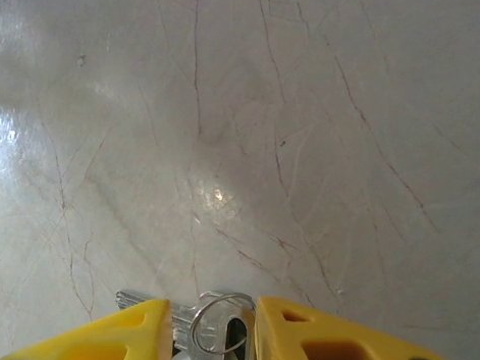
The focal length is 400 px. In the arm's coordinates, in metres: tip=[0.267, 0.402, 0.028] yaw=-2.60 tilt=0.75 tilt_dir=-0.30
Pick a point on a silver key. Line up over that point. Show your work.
Silver key: at (221, 314)
Spot straight below the gripper: (238, 309)
Offset right in the picture ≈ -0.005 m
Offset up in the picture ≈ -0.002 m
Picture right, in the arm's axes = (cos(yaw), sin(yaw)) = (cos(-2.60), sin(-2.60)) = (-0.857, -0.516)
Picture up, in the arm's axes = (-sin(yaw), cos(yaw)) = (0.516, -0.857)
Move = offset right · picture right + offset up · picture up = -0.005 · (-0.857, -0.516) + (-0.002) · (0.516, -0.857) = (0.003, 0.004) m
Target = tip + move = (0.267, 0.402) + (0.003, 0.004) = (0.270, 0.406) m
Length of the move = √(0.003² + 0.004²) = 0.005 m
Lined up before moving (within 0.02 m)? 0.005 < 0.02, so yes
